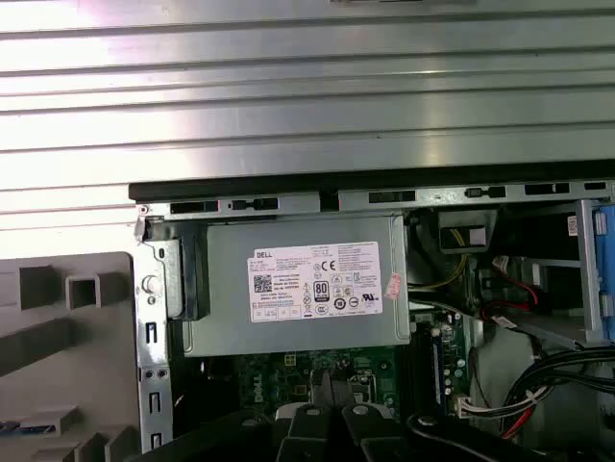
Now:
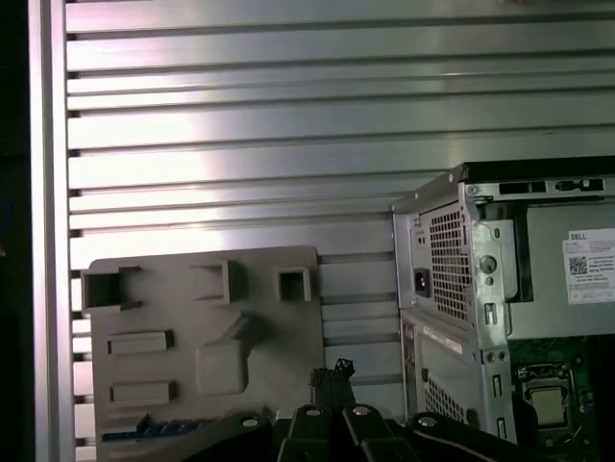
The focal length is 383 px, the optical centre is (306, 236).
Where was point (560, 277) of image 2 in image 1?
[244, 295]
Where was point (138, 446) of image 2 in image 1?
out of view
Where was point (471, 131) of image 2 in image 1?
[289, 136]
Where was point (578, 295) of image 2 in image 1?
[262, 312]
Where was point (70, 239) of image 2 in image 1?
out of view
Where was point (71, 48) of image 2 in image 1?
out of view
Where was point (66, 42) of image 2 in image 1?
out of view
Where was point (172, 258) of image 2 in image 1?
out of view
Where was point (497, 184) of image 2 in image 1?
[168, 204]
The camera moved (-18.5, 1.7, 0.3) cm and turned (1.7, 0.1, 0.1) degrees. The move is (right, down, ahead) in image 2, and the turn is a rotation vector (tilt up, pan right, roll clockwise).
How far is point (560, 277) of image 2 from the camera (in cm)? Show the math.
In image 1: (244, 295)
Lens distortion: small
Without the rotation = (244, 295) rotated by (-1.7, -0.1, -0.1) degrees = (243, 307)
Parallax in x = 243 - 560 = -317 px
Pixels from centre = 243 - 306 = -63 px
Depth = (focal length × move right - pixels from centre × move ahead) / parallax = (383 × (-18.5) - (-63) × 0.3) / (-317) = (-7085.5 - (-18.9)) / (-317) = -7066.6 / (-317) = 22.3 cm
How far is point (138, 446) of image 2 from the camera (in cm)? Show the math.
In image 1: out of view, so can't triangulate
Depth by eye ≈ 35.1 cm
